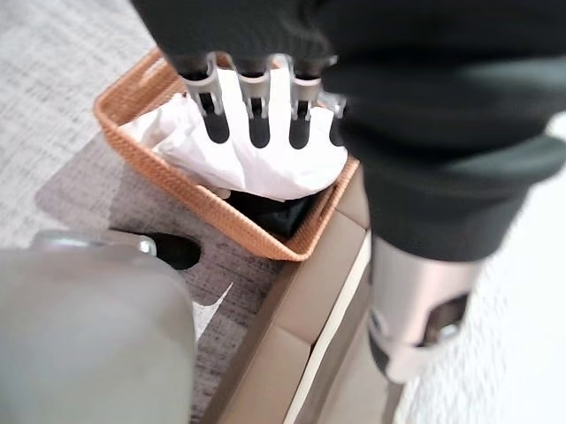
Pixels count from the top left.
1. Nearer to camera: the spot at <288, 405>, or the spot at <229, 16>?
spot at <229, 16>
2. How far do you reckon the spot at <164, 239> is from the spot at <394, 365>? (Unit: mm) A rough figure will do.
579
3. Of the spot at <394, 365> and the spot at <164, 239>, which is a longer way from the camera?
spot at <164, 239>
4. What distance is the spot at <356, 219> from the camera at? (Unit: mm) A rough figure will do.
522
5. I'd like the distance from the camera to the spot at <279, 253>. (Unit: mm) A rough figure will do.
456
